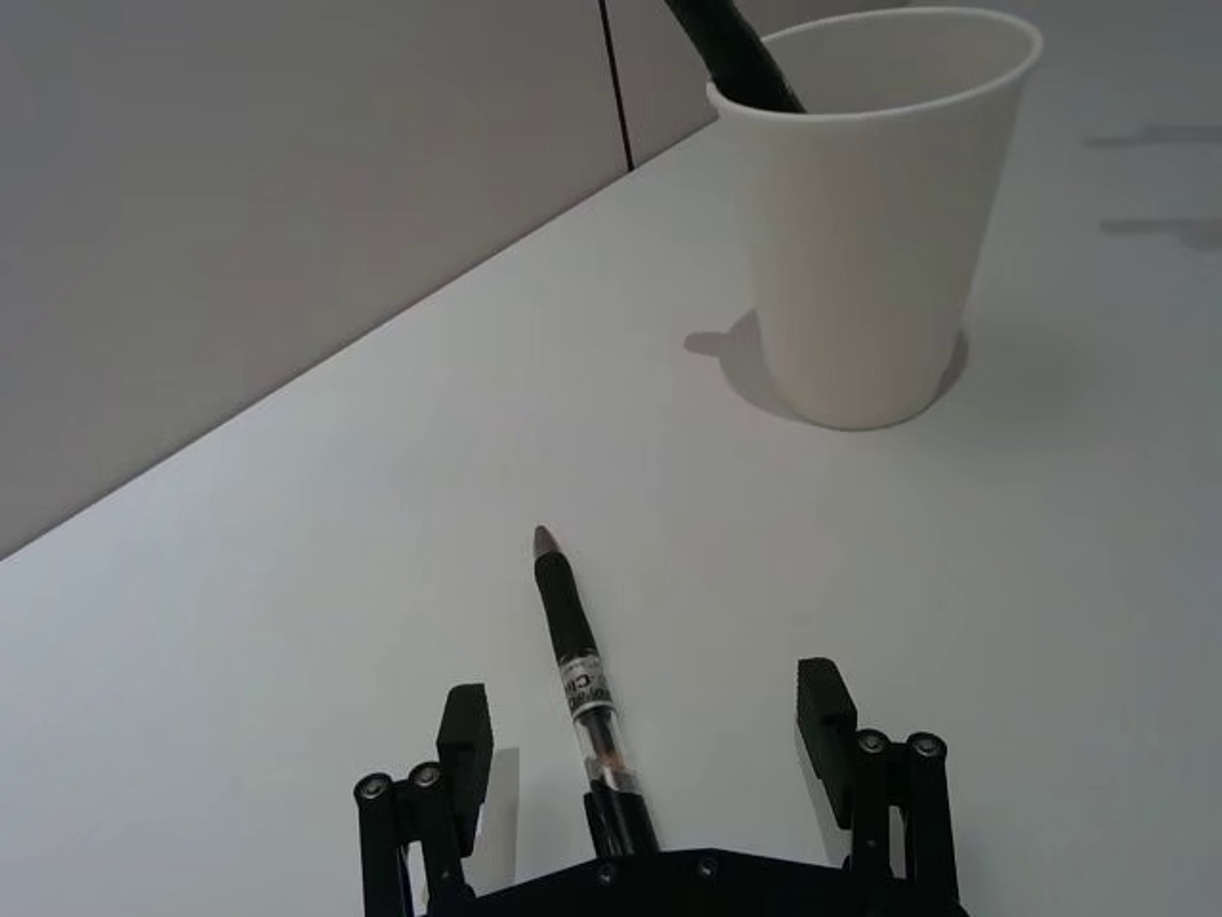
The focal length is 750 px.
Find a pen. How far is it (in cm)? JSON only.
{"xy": [739, 65], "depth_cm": 22.0}
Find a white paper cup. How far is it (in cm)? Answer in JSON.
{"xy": [867, 190], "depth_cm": 20.6}
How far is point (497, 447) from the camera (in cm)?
30.3
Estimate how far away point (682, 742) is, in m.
0.21
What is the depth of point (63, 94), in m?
0.27
